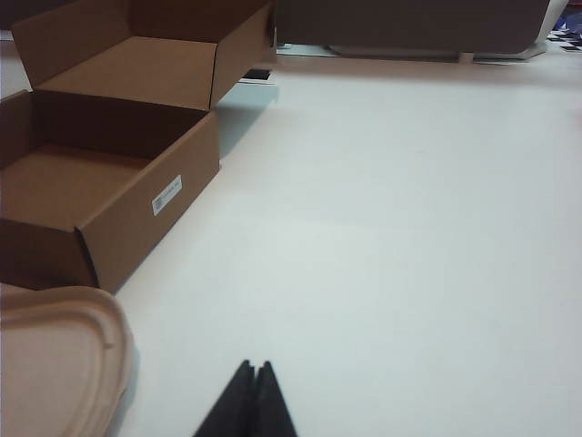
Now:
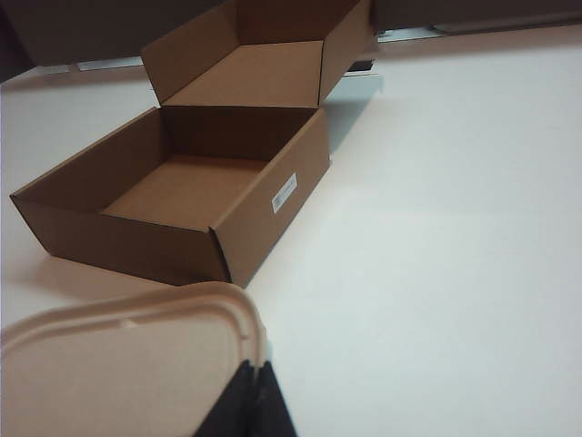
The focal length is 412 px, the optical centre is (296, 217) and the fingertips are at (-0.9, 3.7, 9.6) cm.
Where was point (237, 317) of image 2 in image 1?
[102, 324]
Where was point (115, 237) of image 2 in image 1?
out of view
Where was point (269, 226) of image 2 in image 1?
[148, 227]
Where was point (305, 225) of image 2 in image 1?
[188, 228]
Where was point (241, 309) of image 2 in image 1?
[107, 315]
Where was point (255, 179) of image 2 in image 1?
[134, 179]
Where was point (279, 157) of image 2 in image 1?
[163, 158]
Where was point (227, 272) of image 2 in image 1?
[94, 276]
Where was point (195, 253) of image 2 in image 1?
[57, 254]
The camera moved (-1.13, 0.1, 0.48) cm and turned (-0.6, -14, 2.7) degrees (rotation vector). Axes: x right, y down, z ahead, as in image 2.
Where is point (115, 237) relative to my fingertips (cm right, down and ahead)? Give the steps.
Same point in image 1: out of view, so can't triangulate
Depth ≈ 30.8 cm
Right of the camera = (x - centre x) · depth / focal length = (115 - 296) · 30.8 / 412 = -13.5 cm
Down from the camera = (y - centre y) · depth / focal length = (237 - 217) · 30.8 / 412 = 1.5 cm
From the fingertips = (right, down, depth) - fingertips = (-13.5, 1.5, 30.8) - (-0.9, 3.7, 9.6) = (-12.6, -2.2, 21.2) cm
Between the fingers? no
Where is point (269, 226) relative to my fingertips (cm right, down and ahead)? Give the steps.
Same point in image 1: (148, 227)
Lens distortion: small
Corrected for the turn = (148, 227) rotated by (0.6, 14, -2.7) degrees = (255, 227)
Shift in x = 255 - 269 = -14 px
Pixels from centre = 255 - 296 = -41 px
Depth = (focal length · move right - pixels from centre · move ahead) / shift = (412 · (-1.13) - (-41) · 0.48) / (-14) = (-465.56 - (-19.68)) / (-14) = -445.88 / (-14) = 31.8 cm
Right of the camera = (x - centre x) · depth / focal length = (269 - 296) · 31.8 / 412 = -2.1 cm
Down from the camera = (y - centre y) · depth / focal length = (226 - 217) · 31.8 / 412 = 0.7 cm
From the fingertips = (right, down, depth) - fingertips = (-2.1, 0.7, 31.8) - (-0.9, 3.7, 9.6) = (-1.2, -3.0, 22.2) cm
Between the fingers? no
